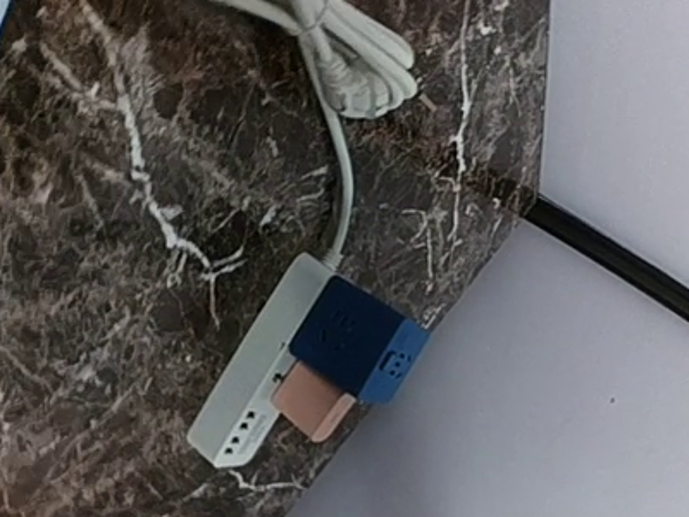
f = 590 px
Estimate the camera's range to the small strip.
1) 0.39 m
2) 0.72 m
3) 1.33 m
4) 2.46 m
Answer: 1
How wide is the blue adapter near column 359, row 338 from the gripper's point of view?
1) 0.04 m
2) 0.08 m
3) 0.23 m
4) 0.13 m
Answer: 2
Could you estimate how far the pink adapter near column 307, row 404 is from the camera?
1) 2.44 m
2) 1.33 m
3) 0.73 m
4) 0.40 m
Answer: 4
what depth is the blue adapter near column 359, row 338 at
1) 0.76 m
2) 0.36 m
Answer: 2
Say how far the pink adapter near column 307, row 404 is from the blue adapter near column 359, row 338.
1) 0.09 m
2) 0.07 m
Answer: 2
